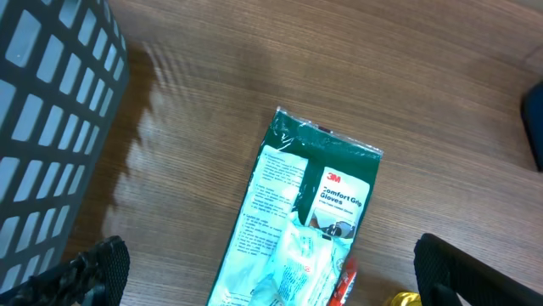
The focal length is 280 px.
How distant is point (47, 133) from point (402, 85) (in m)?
0.363

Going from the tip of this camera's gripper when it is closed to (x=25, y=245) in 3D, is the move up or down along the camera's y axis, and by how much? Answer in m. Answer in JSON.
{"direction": "down", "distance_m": 0.030}

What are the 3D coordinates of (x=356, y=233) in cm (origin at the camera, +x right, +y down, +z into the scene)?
(9.3, 8.8, 30.4)

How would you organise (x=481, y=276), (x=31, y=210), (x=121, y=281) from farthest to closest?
(x=31, y=210)
(x=121, y=281)
(x=481, y=276)

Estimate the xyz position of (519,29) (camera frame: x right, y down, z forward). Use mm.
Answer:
(348, -175, 385)

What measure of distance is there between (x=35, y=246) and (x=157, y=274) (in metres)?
0.115

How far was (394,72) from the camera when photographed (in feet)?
1.148

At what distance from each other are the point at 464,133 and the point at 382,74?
0.433ft

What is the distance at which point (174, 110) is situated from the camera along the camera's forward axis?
12.08 inches

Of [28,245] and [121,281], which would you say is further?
[28,245]

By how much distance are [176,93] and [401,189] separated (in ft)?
0.941

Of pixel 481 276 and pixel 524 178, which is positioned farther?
pixel 524 178

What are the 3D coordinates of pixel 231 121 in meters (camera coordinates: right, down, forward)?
(-0.047, -0.036, 0.314)

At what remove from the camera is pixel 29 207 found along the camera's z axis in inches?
7.06

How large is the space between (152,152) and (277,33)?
0.202 meters

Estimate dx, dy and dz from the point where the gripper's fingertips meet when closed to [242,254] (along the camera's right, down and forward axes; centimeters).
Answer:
(-3.0, 6.9, 18.5)

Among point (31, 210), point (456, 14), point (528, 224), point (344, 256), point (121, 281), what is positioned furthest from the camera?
point (456, 14)

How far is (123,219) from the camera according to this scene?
28.6 centimetres

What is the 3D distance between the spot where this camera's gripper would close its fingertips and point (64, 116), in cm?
17.9

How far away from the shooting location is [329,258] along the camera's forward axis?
0.860 feet

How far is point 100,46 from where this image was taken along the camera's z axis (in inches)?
8.31

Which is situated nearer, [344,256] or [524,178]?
[344,256]

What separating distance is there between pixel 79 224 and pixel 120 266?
9.61 inches

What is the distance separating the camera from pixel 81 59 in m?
0.190

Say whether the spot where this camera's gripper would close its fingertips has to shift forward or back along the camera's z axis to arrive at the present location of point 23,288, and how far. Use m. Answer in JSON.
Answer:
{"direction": "back", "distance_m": 0.035}

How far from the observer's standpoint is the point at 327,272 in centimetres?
26.0

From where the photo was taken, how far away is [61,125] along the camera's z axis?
0.187 meters
